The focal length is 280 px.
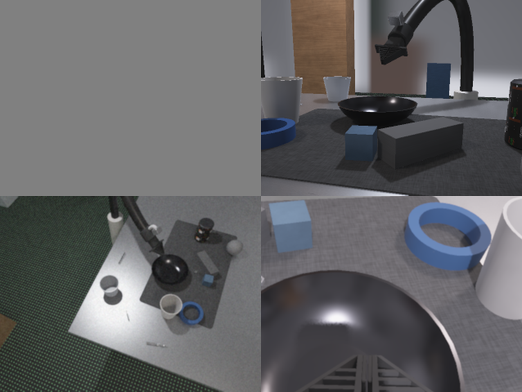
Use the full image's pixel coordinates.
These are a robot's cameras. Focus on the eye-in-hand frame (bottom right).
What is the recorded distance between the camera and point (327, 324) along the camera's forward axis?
0.828 feet

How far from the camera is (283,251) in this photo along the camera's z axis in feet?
1.01

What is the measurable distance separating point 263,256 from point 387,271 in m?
0.14

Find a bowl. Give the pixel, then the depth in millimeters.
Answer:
[313, 342], 243 millimeters

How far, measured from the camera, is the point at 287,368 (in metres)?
0.23

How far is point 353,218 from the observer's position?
1.206 ft

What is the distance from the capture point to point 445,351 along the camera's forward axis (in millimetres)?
223

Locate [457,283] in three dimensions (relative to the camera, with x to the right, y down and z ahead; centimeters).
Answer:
(7.3, -1.2, 32.3)

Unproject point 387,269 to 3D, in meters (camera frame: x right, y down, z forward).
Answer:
(-0.005, -0.027, 0.318)

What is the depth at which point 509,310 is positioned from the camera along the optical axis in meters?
0.29

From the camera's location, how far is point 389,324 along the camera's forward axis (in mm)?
253

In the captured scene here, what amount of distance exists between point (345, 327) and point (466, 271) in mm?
162

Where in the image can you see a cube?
(291, 226)

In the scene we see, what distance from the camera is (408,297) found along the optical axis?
245mm
